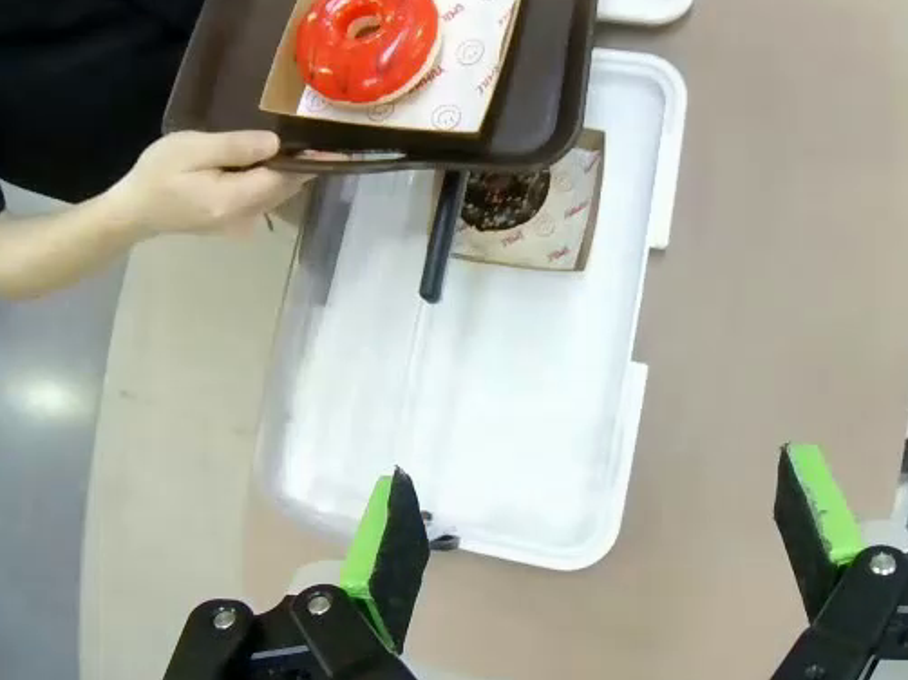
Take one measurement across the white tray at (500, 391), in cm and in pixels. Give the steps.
Real span: about 29.7 cm
Opposite edges: (300, 265), (636, 318)
Apparent span = sqrt((636 - 300)^2 + (318 - 265)^2) = 340 px
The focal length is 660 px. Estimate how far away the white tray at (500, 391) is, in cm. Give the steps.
Distance from the camera = focal length * real span / apparent span = 660 * 29.7 / 340 = 57.7 cm
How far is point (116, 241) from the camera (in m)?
0.402
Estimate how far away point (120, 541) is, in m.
1.495
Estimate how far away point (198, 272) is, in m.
1.595
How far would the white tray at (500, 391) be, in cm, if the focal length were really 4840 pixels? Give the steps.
Distance from the camera = focal length * real span / apparent span = 4840 * 29.7 / 340 = 422.8 cm
